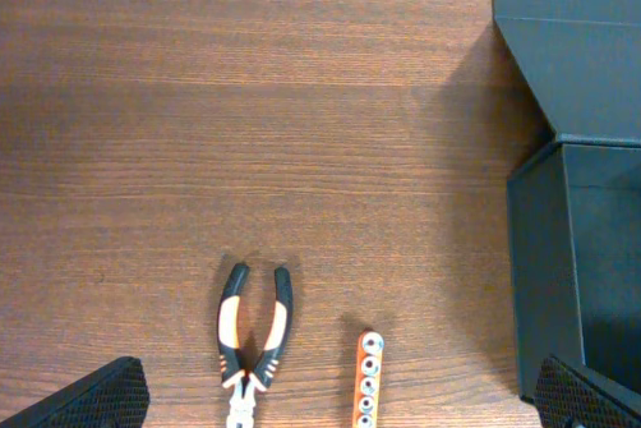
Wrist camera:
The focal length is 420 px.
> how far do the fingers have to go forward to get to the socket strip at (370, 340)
17 centimetres
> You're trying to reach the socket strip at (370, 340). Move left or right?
right
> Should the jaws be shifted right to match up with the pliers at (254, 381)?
no
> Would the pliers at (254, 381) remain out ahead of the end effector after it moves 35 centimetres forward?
no
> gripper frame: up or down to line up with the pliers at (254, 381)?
down
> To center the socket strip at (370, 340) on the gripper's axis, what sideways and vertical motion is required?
right by 2 centimetres, down by 14 centimetres
